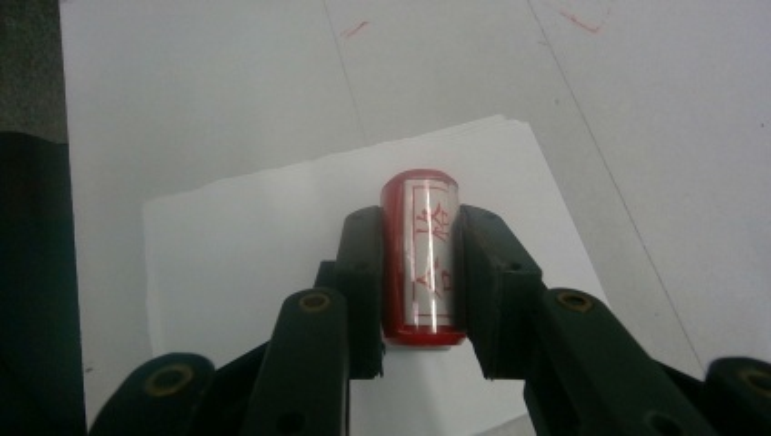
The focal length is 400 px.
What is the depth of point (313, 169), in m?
0.15
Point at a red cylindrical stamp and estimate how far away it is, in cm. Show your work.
Position in the image: (419, 197)
Edge pixels: (417, 169), (424, 345)
Size in pixels = √((424 − 417)² + (345 − 169)²) = 176 px
Physical size ≈ 4.2 cm
Distance = focal length × physical size / size in pixels = 400 × 4.2 / 176 = 9.5 cm
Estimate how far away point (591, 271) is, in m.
0.14
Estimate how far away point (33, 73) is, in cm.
84.6
